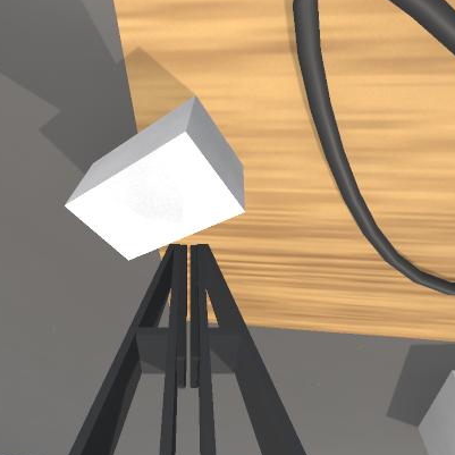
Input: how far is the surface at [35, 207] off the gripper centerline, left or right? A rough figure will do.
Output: Roughly 0.07 m left.
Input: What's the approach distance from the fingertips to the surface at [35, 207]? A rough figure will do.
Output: The surface at [35, 207]: 0.05 m.
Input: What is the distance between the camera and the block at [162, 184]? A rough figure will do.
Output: About 0.09 m.
